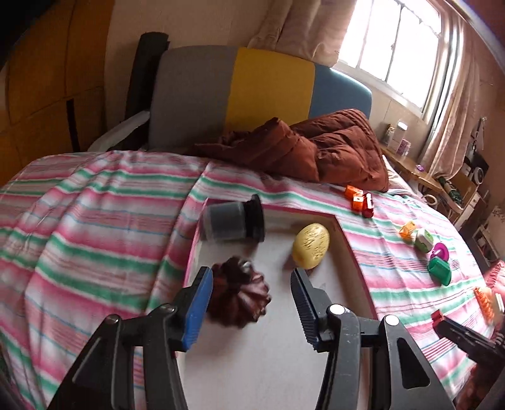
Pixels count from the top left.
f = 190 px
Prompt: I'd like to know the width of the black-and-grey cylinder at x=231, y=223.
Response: about 4.6 cm

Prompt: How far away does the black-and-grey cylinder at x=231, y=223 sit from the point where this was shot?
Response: about 21.1 cm

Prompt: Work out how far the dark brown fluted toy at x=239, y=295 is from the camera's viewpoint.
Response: about 15.3 cm

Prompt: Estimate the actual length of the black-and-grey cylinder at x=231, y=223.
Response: about 7.2 cm

